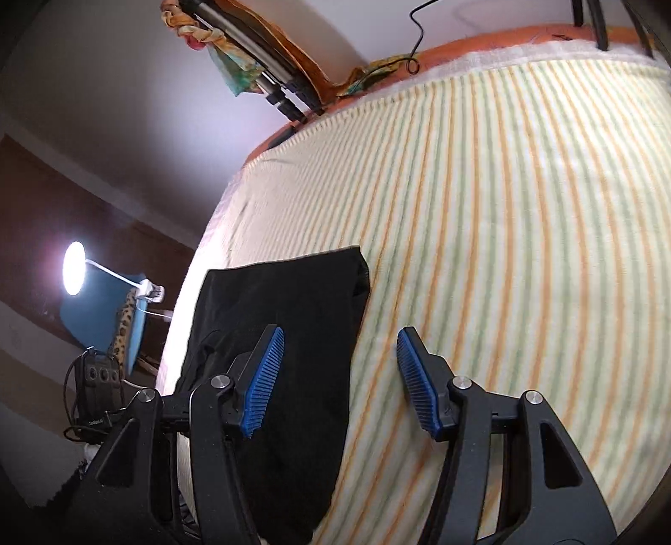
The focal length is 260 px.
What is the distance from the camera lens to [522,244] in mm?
112

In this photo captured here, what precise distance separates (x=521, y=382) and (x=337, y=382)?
104 millimetres

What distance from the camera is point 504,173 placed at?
0.129m

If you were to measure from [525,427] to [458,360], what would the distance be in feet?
0.206

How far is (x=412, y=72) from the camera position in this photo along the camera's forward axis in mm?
228

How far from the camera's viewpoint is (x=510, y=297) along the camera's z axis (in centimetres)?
11.0

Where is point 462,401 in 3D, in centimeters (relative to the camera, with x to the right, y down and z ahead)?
(4.0, 4.1, 6.8)

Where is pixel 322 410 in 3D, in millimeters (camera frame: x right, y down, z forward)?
(-8, 84, 142)

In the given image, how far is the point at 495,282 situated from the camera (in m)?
0.117

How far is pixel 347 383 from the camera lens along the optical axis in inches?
5.75

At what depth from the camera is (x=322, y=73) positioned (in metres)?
0.306

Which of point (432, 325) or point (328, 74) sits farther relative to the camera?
point (328, 74)

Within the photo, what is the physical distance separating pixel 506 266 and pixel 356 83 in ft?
1.032

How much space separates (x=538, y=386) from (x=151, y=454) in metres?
0.149

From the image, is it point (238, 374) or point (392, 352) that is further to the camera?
point (392, 352)

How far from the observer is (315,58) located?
0.981 feet

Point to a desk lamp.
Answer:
(76, 273)

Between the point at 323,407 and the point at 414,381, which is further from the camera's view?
the point at 323,407
